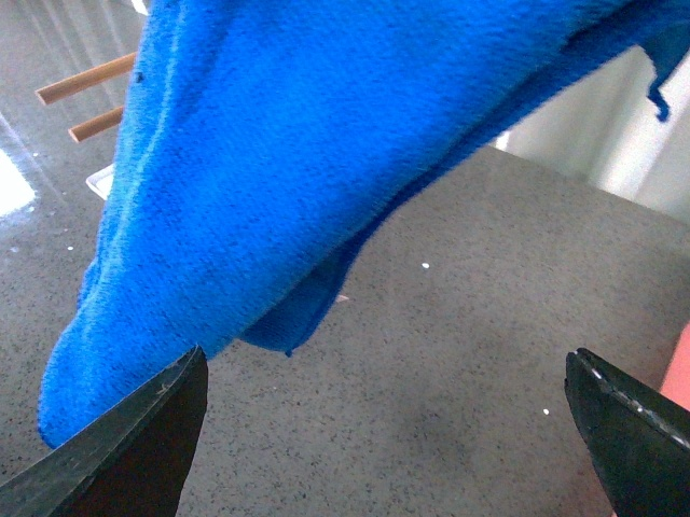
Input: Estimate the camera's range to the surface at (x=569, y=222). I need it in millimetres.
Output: About 473 mm from the camera.
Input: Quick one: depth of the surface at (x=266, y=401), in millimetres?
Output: I'd say 350 mm.
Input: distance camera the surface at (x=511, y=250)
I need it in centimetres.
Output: The surface at (x=511, y=250) sits about 44.8 cm away.
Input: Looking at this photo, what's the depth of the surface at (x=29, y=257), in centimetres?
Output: Maybe 47.5 cm.
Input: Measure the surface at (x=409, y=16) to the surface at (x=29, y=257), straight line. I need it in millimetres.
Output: Around 531 mm.
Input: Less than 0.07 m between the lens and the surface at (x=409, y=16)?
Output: No.
